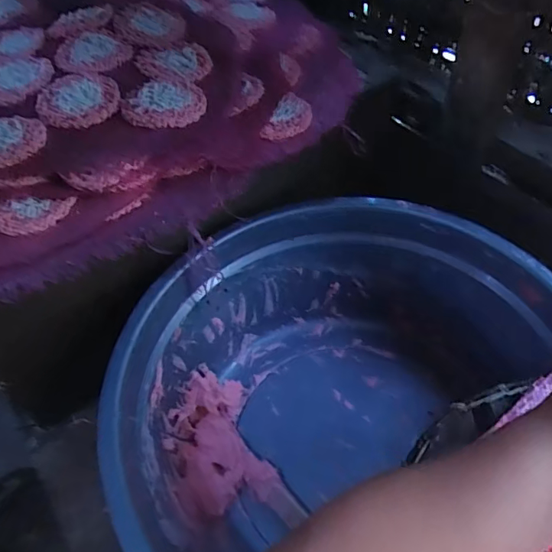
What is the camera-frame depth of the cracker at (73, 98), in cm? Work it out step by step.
Edge pixels: (36, 100), (119, 103)
Actual size parallel to the image plane ≈ 8.3 cm
Size in pixels = √((119 - 36)² + (103 - 100)²) = 83 px
Focal length ≈ 490 px
Distance from the camera = focal length × actual size / size in pixels = 490 × 8.3 / 83 = 49.0 cm
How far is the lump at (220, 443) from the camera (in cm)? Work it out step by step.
Edge pixels: (193, 371), (229, 504)
Actual size parallel to the image plane ≈ 14.6 cm
Size in pixels = √((229 - 193)² + (504 - 371)²) = 138 px
Distance from the camera = focal length × actual size / size in pixels = 490 × 14.6 / 138 = 51.8 cm
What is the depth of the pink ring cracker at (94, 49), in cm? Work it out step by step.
Edge pixels: (56, 52), (133, 52)
Actual size parallel to the image plane ≈ 8.4 cm
Size in pixels = 133 - 56 = 77 px
Distance from the camera = focal length × actual size / size in pixels = 490 × 8.4 / 77 = 53.5 cm
